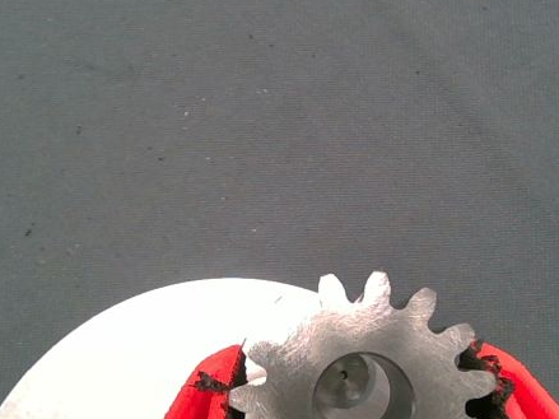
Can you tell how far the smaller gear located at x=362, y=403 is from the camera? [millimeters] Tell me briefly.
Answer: 77 mm.
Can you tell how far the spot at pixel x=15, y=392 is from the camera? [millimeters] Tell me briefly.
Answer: 129 mm.
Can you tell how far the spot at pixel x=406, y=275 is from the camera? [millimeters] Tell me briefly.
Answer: 138 mm.
